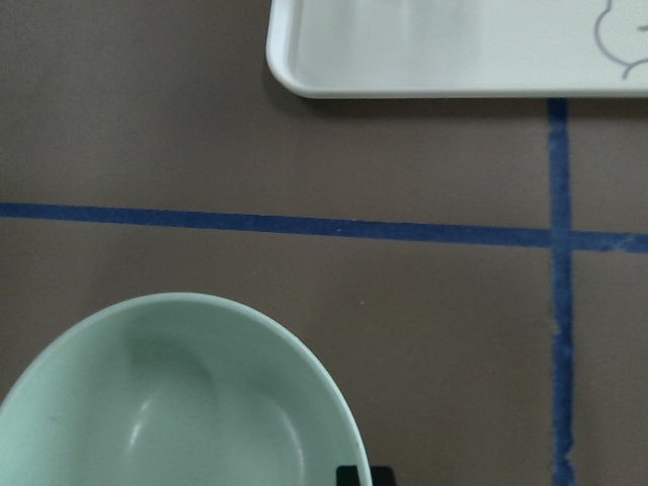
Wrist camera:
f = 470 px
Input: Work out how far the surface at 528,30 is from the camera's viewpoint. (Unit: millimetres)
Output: 258 millimetres
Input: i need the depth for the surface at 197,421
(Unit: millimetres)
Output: 210 millimetres
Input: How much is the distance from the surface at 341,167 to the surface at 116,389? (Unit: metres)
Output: 0.159 metres
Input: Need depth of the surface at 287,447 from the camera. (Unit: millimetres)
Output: 206 millimetres
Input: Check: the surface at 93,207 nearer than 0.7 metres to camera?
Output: Yes
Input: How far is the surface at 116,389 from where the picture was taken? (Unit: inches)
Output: 7.8 inches
